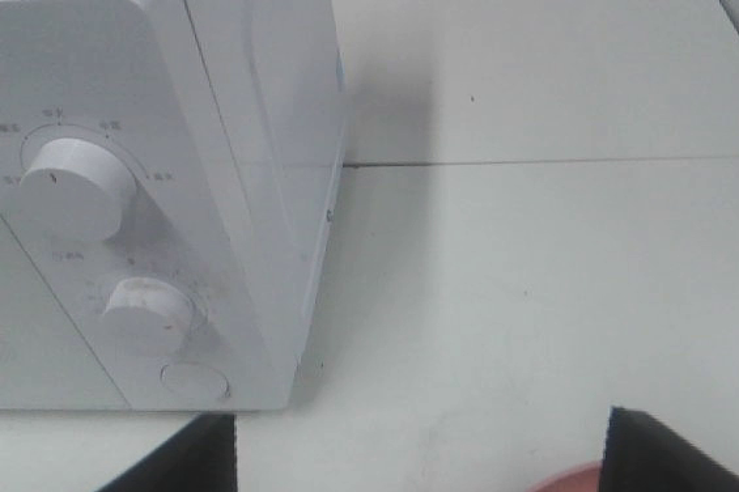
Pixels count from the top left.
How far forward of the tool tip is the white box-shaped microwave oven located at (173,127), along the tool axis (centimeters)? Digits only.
14.7
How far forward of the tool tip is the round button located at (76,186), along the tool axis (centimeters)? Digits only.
13.9
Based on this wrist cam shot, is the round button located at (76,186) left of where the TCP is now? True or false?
True
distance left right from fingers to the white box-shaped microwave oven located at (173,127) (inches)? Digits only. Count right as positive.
-3.4
